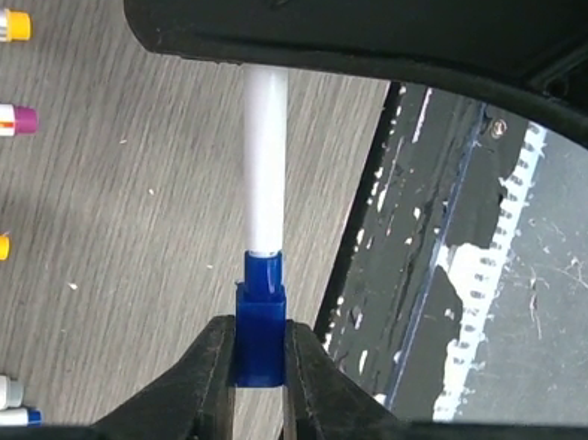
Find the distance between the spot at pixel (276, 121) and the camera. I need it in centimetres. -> approximately 12.6 centimetres
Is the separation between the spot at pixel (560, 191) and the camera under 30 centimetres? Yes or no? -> no
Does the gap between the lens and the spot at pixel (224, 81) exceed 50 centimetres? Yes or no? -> no
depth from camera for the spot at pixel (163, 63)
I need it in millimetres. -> approximately 237 millimetres
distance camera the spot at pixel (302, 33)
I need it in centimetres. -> approximately 10.7 centimetres
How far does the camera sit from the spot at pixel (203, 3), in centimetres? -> approximately 11.4 centimetres
